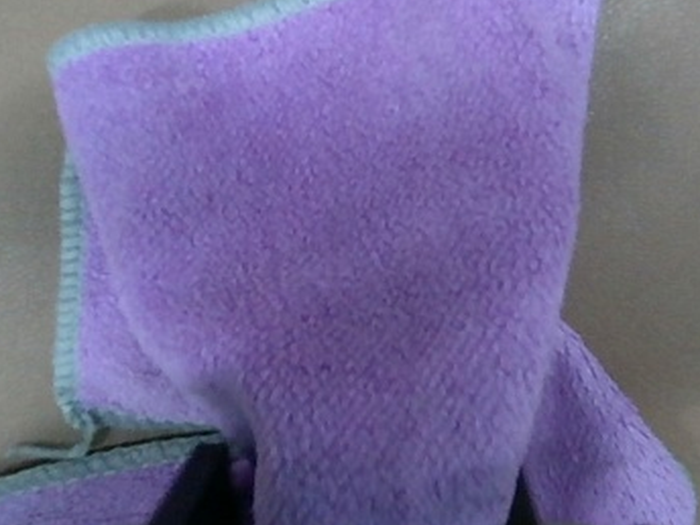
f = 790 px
**Question:** Find the distance between pixel (487, 1) and the camera. (Unit: centimetres)
**Answer:** About 13.5 centimetres.

**Question:** What depth would a depth sensor at the camera report for pixel (414, 273)? (Unit: centimetres)
**Answer:** About 12.9 centimetres.

**Question:** How far is pixel (414, 273) located from pixel (652, 11)? (Unit: centimetres)
**Answer:** About 7.6 centimetres.

**Question:** Estimate the distance that separates pixel (462, 292) and pixel (487, 1). (Unit: centimetres)
**Answer:** About 5.2 centimetres.

**Question:** What depth would a depth sensor at the camera report for pixel (385, 194)? (Unit: centimetres)
**Answer:** About 13.4 centimetres.

**Question:** I'd like to know the distance between pixel (208, 410) and pixel (385, 194). (Unit: centimetres)
**Answer:** About 4.8 centimetres.

**Question:** Check whether the distance from the camera to pixel (414, 123) exceeds 30 centimetres. Reply YES or NO.
**Answer:** NO.

